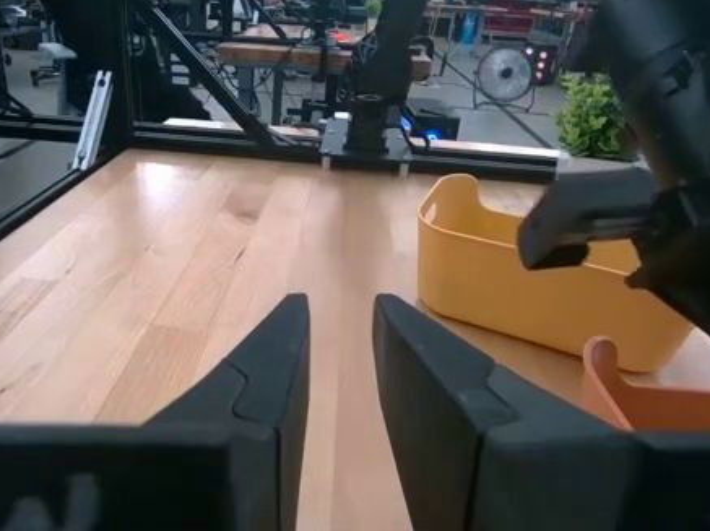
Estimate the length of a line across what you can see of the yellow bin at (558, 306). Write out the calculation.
Actual size ≈ 20.4 cm
Edges: (419, 230), (683, 341)
Apparent size = √((683 - 419)² + (341 - 230)²) = 286 px
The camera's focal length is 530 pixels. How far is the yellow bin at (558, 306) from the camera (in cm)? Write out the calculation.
Depth = focal length · actual size / apparent size = 530 · 20.4 / 286 = 37.8 cm
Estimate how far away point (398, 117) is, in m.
0.73
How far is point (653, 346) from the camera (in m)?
0.39
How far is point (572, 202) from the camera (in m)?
0.20
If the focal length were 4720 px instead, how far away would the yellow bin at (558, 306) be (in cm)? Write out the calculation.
Depth = focal length · actual size / apparent size = 4720 · 20.4 / 286 = 336.7 cm
